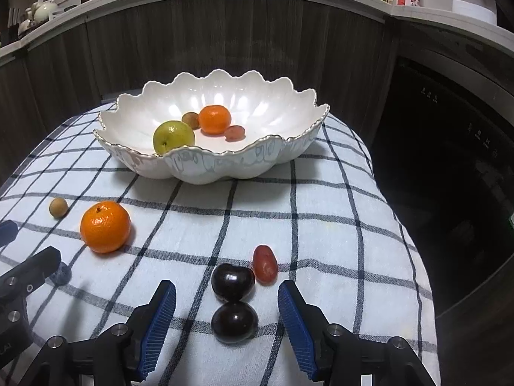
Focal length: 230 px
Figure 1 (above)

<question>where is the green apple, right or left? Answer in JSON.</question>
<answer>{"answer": "left"}</answer>
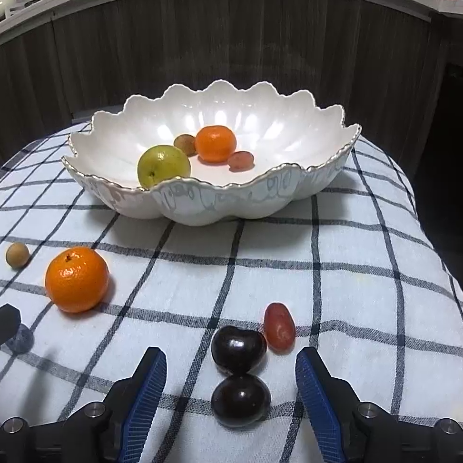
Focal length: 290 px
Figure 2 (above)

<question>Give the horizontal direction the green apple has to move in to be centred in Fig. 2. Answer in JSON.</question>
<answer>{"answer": "right"}</answer>
